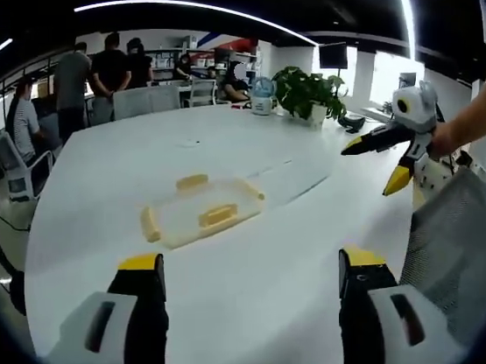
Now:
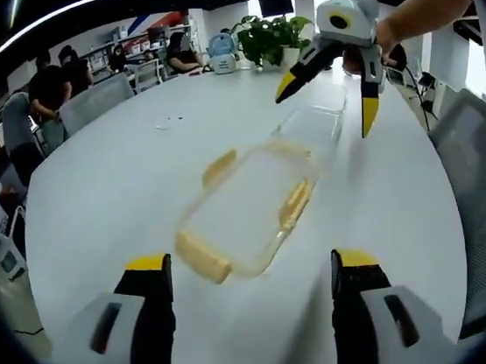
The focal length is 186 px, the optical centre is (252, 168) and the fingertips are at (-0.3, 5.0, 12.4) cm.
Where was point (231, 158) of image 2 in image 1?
[203, 180]
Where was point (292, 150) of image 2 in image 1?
[250, 190]
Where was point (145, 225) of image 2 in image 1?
[133, 200]
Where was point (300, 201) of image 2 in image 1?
[223, 219]
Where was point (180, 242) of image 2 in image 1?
[145, 215]
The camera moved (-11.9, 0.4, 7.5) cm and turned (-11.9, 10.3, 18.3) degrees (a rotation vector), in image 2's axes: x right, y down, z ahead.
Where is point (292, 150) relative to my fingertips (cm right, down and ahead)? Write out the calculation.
Match in image 1: (250, 190)
Lens distortion: small
Corrected for the turn = (250, 190) rotated by (11.9, -10.3, -18.3) degrees = (218, 157)
Shift in x = 218 - 292 = -74 px
Pixels from centre = 218 - 252 = -34 px
Depth = (focal length × move right - pixels from centre × move ahead) / shift = (186 × (-11.9) - (-34) × 7.5) / (-74) = (-2213.4 - (-255)) / (-74) = -1958.4 / (-74) = 26.5 cm
Right of the camera ≈ 5.9 cm
Down from the camera ≈ -2.5 cm
From the fingertips = (right, down, depth) - fingertips = (5.9, -2.5, 26.5) - (-0.3, 5.0, 12.4) = (6.2, -7.5, 14.1) cm
If I closed now, would that point be between the fingertips? no
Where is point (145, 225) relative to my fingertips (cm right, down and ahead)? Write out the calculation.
Match in image 1: (133, 200)
Lens distortion: too large to triangulate
Depth ≈ 19.2 cm
Right of the camera ≈ -12.9 cm
Down from the camera ≈ 6.9 cm
From the fingertips = (right, down, depth) - fingertips = (-12.9, 6.9, 19.2) - (-0.3, 5.0, 12.4) = (-12.6, 1.9, 6.8) cm
If I closed now, would that point be between the fingertips? no
